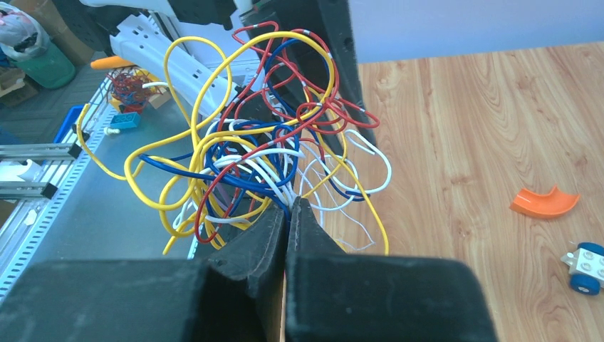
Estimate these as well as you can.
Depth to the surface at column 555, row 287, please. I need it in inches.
15.5
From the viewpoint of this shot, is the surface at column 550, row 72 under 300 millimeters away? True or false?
False.
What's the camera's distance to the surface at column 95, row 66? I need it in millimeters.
937
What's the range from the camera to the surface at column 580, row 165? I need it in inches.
18.7
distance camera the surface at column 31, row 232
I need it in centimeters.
62.2
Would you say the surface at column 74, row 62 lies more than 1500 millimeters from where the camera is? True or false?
True.
